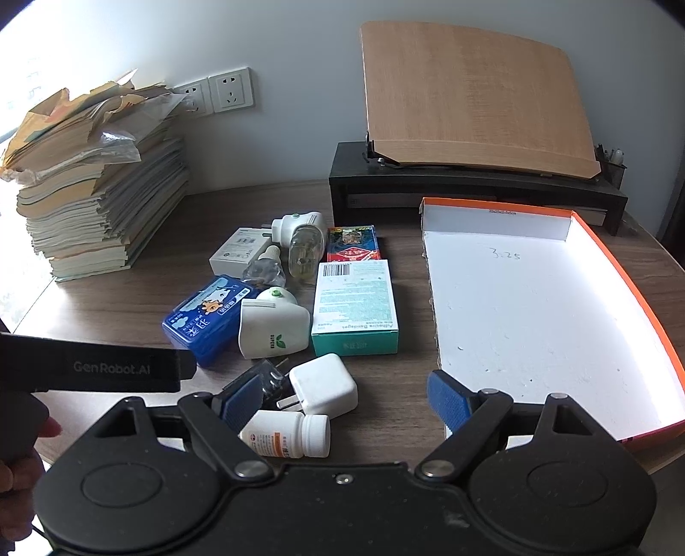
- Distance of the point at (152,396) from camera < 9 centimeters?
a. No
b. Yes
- a
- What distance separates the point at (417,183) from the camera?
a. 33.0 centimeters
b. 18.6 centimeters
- a
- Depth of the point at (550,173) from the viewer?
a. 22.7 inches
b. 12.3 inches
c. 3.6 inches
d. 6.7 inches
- b
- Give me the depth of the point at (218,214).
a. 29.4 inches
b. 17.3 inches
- b
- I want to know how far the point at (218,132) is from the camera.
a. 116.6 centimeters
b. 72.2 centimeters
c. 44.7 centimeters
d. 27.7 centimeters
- c
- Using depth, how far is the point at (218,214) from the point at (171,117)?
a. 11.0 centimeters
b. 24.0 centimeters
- b
